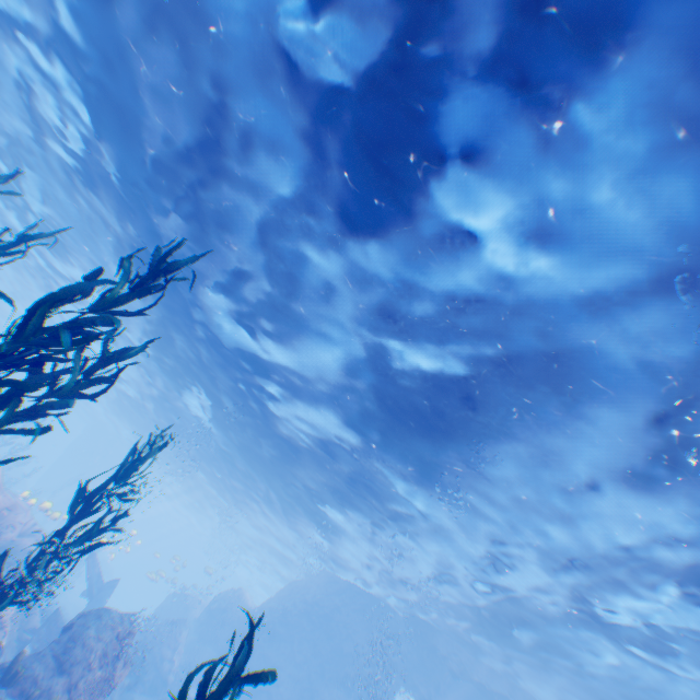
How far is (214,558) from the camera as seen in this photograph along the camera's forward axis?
67.6m

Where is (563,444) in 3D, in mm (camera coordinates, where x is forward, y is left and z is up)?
(8352, -5102, -2258)

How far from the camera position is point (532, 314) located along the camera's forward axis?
6992mm

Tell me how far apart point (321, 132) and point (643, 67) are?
5.24 metres

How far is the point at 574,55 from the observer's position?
4.69 metres

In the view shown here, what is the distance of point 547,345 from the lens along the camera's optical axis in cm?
718

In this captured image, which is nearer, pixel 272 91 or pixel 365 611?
pixel 272 91

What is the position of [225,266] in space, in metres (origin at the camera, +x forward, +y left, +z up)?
(11.71, 4.15, 2.80)

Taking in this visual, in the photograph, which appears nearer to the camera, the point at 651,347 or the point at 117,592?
the point at 651,347

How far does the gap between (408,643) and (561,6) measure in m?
28.4

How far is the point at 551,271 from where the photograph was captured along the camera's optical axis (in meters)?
6.36

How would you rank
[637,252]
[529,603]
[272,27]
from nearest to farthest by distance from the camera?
1. [637,252]
2. [272,27]
3. [529,603]

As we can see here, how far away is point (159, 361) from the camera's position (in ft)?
68.1

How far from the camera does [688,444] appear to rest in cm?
677

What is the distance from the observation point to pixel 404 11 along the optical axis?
5410mm

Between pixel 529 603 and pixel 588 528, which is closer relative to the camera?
pixel 588 528

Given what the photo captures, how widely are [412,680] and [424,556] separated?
1091 cm

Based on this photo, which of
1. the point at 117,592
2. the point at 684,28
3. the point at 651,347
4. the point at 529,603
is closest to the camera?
the point at 684,28

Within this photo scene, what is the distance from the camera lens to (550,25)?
183 inches

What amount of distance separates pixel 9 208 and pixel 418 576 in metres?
30.2

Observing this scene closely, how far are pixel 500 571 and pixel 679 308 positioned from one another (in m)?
11.7

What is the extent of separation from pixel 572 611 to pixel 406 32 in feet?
55.6

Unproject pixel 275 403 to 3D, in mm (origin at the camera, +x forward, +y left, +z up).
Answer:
(15492, 3316, -2348)
